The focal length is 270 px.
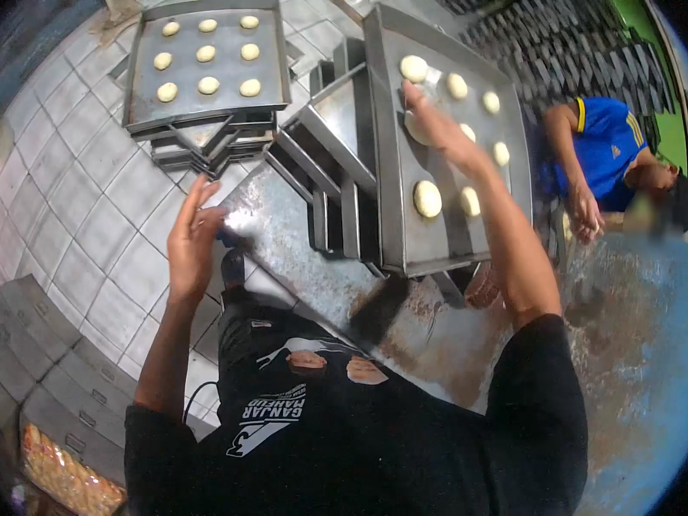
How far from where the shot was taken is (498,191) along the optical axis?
12.20 inches

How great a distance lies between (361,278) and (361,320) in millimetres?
128

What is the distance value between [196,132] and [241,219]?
1.036ft

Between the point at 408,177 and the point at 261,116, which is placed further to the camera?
the point at 261,116

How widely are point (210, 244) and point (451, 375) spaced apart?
1.103 meters

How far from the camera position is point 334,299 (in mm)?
703

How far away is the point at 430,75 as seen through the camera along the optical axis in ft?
1.323

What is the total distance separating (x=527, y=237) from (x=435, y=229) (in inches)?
6.53

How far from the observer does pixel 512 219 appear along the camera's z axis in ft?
0.987

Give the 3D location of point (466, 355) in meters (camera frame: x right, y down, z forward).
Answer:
(0.552, 0.437, 1.035)

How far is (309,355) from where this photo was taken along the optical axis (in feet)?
1.185

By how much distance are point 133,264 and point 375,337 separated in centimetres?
116.2

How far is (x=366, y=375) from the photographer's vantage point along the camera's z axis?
32.3 centimetres

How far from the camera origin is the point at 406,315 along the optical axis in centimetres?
83.3

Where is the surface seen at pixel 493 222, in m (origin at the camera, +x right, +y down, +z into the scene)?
(0.209, -0.049, 0.325)

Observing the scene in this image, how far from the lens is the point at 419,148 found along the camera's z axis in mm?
411

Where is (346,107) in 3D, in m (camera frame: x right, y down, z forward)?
(0.006, -0.255, 0.396)

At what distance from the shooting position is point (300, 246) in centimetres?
64.2

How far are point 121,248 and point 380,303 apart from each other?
4.097ft
